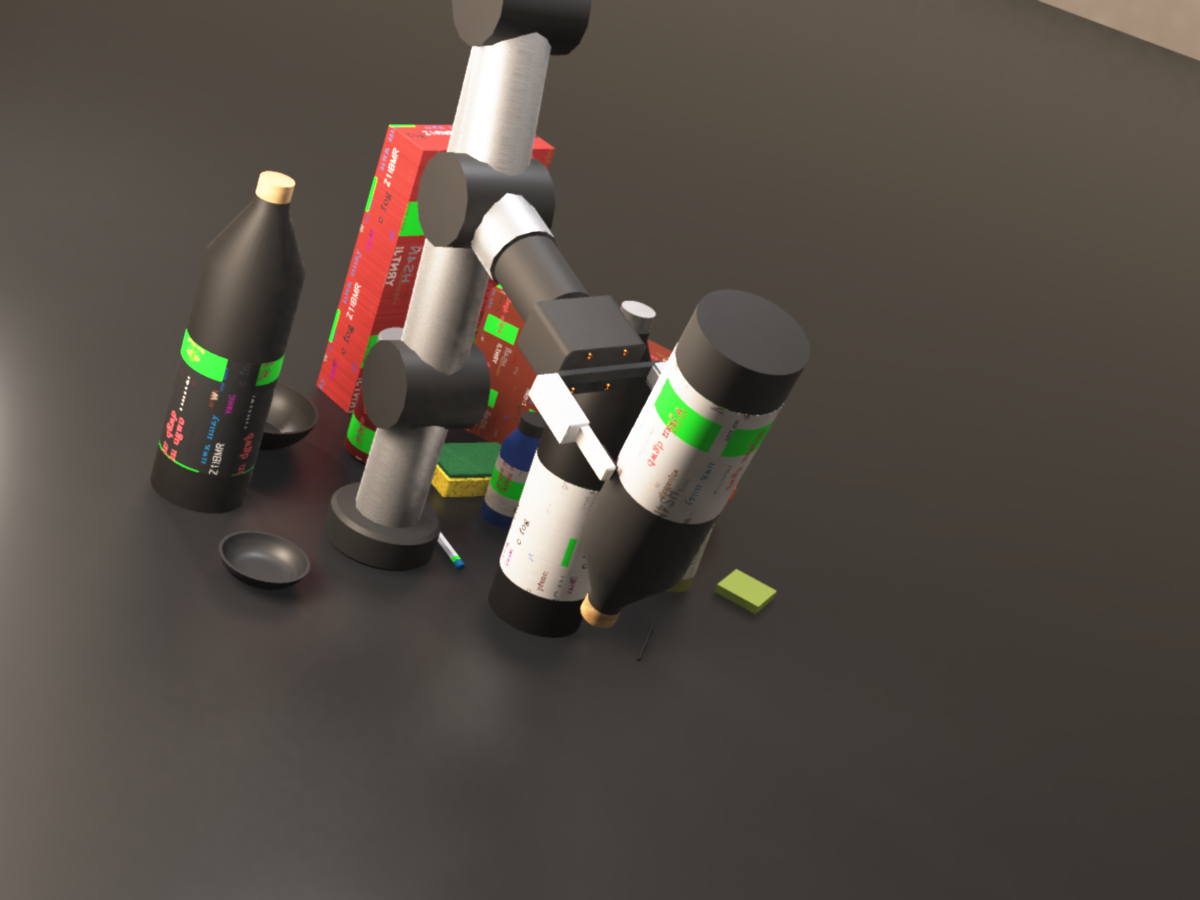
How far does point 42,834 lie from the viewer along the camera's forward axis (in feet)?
4.957

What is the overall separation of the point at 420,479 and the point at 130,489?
0.260 m

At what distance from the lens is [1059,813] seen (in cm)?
194.6

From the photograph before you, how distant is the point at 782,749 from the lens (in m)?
1.898

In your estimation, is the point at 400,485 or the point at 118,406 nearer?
the point at 400,485

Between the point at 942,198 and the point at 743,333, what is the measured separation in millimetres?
2008

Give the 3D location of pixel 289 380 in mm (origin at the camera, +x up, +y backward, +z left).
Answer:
(71, -2224, 318)

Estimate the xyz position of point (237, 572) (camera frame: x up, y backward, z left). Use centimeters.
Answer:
(-10.4, -184.3, 30.8)

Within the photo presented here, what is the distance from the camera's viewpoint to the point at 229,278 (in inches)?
72.68

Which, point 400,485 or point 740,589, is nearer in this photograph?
point 400,485

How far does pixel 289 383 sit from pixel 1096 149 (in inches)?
88.54

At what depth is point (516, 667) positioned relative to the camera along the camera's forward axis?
1883 mm

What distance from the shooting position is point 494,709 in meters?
1.816

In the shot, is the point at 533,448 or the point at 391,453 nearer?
the point at 391,453

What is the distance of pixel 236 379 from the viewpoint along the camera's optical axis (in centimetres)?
188.7

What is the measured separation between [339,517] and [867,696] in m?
0.517

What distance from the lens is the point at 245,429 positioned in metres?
1.919
